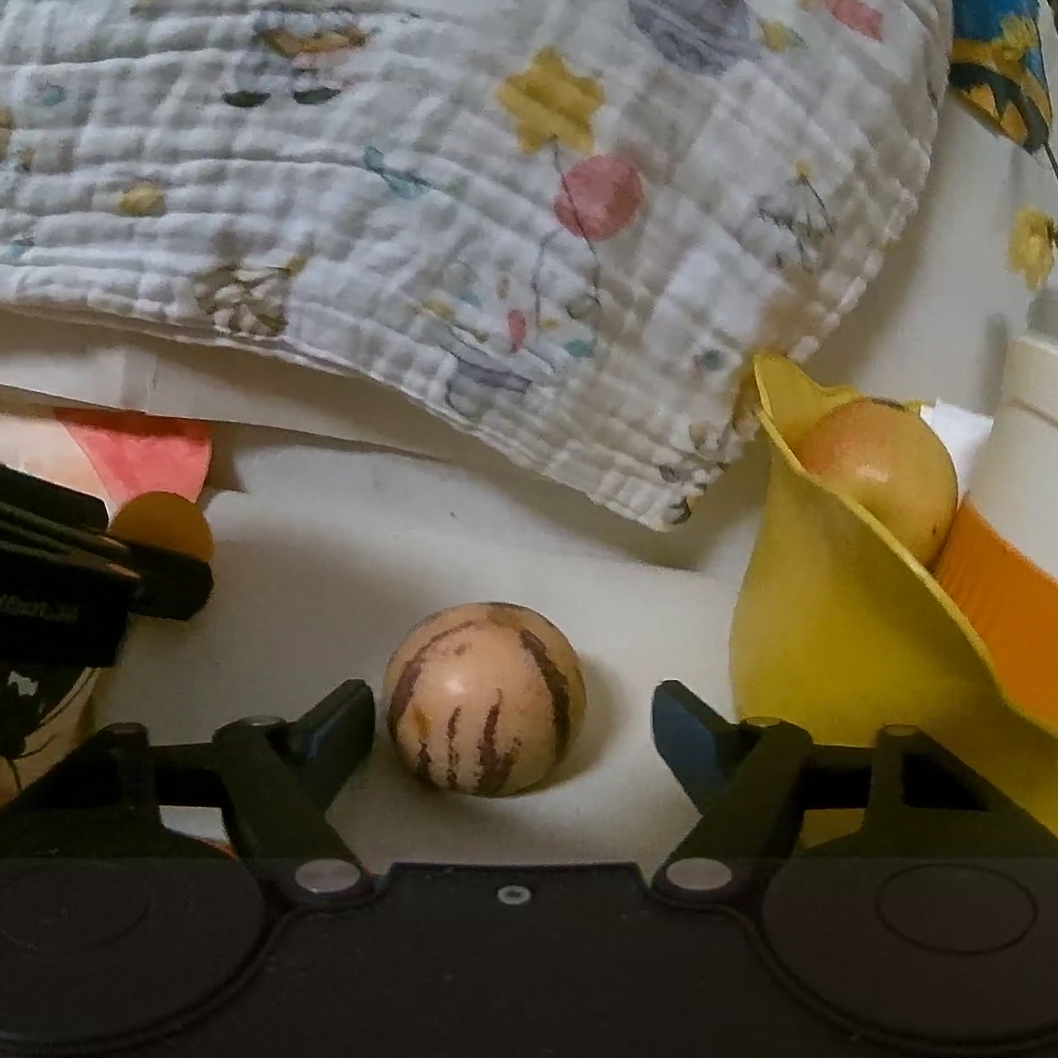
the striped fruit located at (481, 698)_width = 5.0 cm
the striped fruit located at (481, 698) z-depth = 13.6 cm
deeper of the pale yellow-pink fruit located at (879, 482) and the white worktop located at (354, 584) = the white worktop
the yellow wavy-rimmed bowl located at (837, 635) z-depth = 12.4 cm
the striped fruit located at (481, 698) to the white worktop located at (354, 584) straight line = 8.9 cm
